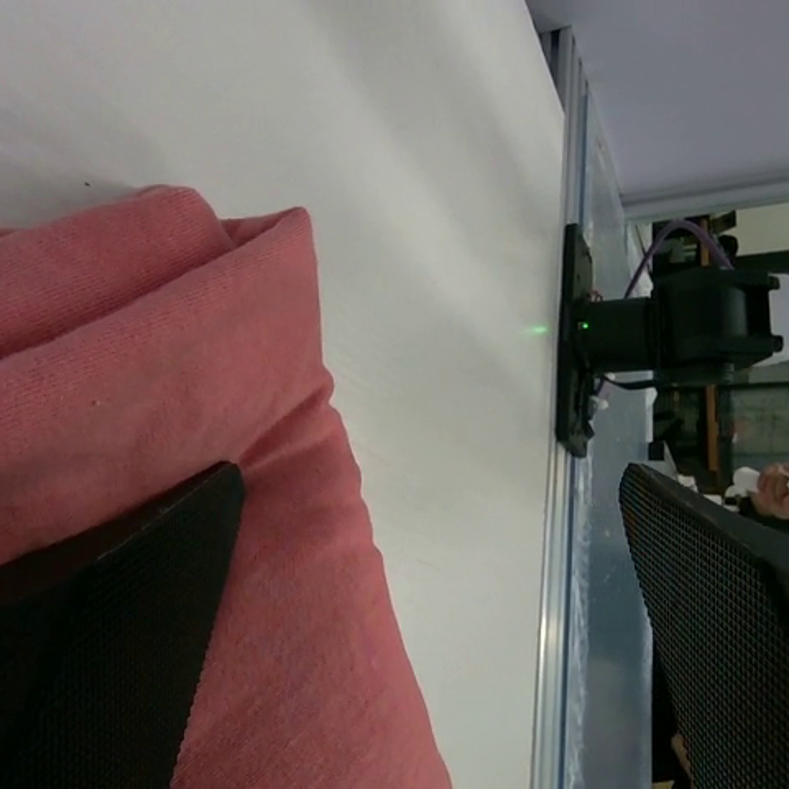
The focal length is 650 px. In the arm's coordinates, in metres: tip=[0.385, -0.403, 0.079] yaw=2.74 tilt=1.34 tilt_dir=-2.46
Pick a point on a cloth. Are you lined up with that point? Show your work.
Cloth: at (114, 349)
Going straight down, the gripper lands at: (217, 481)
Error right in the image ≈ -0.066 m
Error up in the image ≈ 0.019 m
Image right, in the arm's axes = (cos(yaw), sin(yaw)) = (cos(2.74), sin(2.74)) = (-0.920, 0.391)
Image up, in the arm's axes = (-sin(yaw), cos(yaw)) = (-0.391, -0.920)
Move = error right × image right + error up × image up = -0.066 × (-0.920, 0.391) + 0.019 × (-0.391, -0.920) = (0.053, -0.043) m
Target = tip + move = (0.385, -0.403) + (0.053, -0.043) = (0.438, -0.446) m
Length of the move = √(0.053² + (-0.043)²) = 0.068 m
Lined up (within 0.02 m)? 0.068 ≥ 0.02, so no
